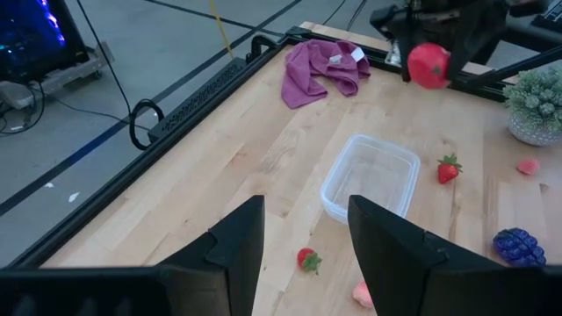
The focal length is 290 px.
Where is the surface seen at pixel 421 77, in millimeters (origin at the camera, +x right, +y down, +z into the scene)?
(158, -95, 324)

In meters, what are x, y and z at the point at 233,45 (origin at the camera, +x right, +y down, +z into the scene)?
(-0.448, -1.030, 2.531)

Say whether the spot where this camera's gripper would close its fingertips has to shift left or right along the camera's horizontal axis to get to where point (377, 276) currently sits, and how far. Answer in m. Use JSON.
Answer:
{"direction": "right", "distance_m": 0.017}

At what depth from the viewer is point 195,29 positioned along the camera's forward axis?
2.729 meters

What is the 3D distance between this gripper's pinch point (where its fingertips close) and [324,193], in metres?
0.304

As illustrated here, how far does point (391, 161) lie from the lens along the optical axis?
0.496 m

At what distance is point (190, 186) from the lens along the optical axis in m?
0.468

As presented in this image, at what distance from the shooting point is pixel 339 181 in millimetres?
470

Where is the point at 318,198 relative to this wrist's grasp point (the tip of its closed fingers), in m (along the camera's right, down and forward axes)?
(0.047, 0.043, 0.355)

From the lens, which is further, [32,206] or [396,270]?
[32,206]

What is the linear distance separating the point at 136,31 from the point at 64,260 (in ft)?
9.315

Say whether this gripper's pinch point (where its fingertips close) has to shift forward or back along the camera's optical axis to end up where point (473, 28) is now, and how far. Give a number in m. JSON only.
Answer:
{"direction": "forward", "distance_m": 0.180}

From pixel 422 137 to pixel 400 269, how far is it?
573mm

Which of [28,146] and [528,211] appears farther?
[28,146]

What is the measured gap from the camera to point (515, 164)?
534 mm

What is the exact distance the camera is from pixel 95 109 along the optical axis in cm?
190.4

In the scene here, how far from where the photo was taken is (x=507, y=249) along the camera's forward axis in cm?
38.6

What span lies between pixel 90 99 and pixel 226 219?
7.723 ft

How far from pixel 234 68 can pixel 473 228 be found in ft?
3.368

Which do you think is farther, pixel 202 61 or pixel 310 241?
pixel 202 61

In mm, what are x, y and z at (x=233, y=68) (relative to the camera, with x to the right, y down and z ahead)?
(-211, -390, 1196)

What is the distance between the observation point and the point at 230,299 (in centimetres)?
6.2

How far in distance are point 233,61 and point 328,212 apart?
0.985m

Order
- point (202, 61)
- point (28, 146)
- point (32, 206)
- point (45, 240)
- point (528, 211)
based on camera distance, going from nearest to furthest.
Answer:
1. point (45, 240)
2. point (528, 211)
3. point (32, 206)
4. point (28, 146)
5. point (202, 61)

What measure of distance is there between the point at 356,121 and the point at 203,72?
75.28 inches

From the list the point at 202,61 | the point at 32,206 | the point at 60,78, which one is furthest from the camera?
the point at 202,61

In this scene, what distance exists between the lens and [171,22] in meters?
2.798
